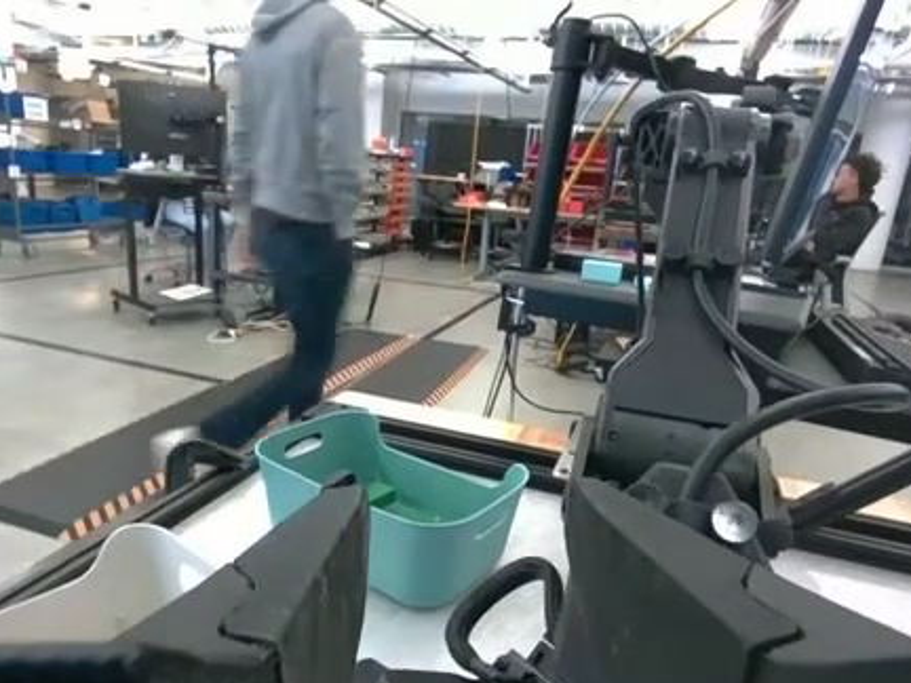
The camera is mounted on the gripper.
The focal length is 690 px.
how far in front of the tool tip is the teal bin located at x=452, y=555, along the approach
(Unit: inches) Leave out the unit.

12.5

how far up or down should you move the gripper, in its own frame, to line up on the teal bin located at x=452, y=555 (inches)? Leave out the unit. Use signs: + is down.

8.8

